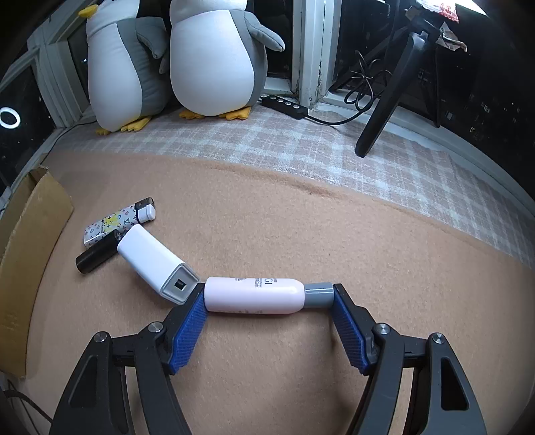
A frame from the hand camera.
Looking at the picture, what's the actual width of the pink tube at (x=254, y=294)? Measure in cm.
2.0cm

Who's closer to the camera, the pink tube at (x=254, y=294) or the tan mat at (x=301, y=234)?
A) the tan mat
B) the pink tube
B

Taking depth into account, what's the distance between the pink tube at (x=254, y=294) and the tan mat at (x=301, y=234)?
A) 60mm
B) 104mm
A

